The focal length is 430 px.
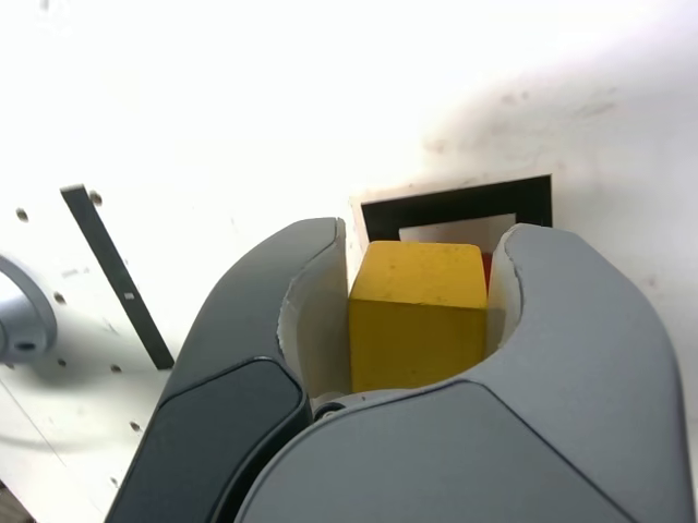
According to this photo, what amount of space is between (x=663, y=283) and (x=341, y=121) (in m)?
0.19

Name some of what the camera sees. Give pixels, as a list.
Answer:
- solid yellow cube (420, 327)

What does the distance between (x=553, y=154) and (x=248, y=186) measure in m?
0.16

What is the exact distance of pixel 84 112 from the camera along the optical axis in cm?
24.2

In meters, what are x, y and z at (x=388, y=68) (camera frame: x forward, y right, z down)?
(0.201, 0.020, -0.092)

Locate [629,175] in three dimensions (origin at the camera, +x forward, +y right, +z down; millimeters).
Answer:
(202, 136, -41)

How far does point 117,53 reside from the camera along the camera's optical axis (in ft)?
0.73

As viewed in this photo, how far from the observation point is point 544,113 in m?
0.20

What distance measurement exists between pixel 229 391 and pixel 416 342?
0.06 m

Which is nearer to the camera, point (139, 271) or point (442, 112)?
point (442, 112)

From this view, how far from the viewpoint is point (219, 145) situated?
0.771 ft

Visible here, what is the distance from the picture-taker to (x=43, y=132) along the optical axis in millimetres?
253

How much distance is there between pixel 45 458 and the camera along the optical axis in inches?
16.92

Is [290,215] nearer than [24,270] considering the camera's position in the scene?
Yes

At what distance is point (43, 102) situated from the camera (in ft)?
0.80

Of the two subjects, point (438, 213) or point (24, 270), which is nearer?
point (438, 213)

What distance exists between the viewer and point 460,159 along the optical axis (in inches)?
8.41

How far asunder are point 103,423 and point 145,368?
99 mm
